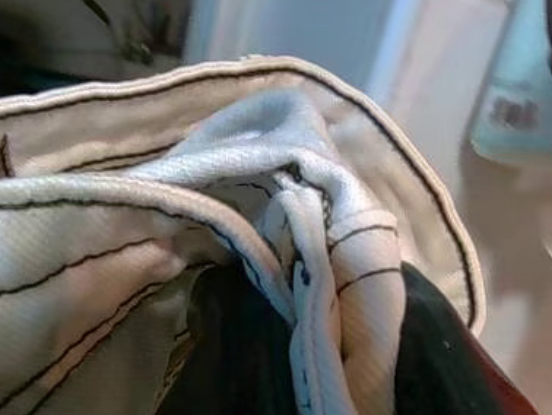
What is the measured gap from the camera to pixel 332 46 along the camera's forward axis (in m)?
0.33

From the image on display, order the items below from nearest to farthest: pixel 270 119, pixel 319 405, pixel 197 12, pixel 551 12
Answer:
1. pixel 319 405
2. pixel 270 119
3. pixel 551 12
4. pixel 197 12

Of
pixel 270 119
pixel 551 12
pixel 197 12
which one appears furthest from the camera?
pixel 197 12

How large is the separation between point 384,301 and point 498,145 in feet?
0.92

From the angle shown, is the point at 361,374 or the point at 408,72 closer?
the point at 361,374

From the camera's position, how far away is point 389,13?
29.6cm

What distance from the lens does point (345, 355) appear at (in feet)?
0.21

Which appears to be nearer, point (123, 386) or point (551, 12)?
point (123, 386)

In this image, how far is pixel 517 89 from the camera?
309mm

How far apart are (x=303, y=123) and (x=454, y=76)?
10.29 inches

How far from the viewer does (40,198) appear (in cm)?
6.8

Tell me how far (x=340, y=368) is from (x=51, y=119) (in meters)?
0.05

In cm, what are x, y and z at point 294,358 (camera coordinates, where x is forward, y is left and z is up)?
(6.0, -0.2, -1.6)

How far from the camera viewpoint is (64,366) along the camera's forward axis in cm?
8.1

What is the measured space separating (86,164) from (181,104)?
1.8 centimetres

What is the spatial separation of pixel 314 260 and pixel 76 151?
43 mm

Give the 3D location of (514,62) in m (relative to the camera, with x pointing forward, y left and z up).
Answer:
(0.311, -0.123, 0.075)

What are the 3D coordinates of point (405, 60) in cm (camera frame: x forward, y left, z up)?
(30.2, -6.5, 7.4)

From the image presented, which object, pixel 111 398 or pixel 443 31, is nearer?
pixel 111 398

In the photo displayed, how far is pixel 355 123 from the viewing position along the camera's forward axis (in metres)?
0.10

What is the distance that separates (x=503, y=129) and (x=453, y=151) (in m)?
0.03

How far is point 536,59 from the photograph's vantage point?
30.2 cm

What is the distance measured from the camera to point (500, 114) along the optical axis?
0.32m
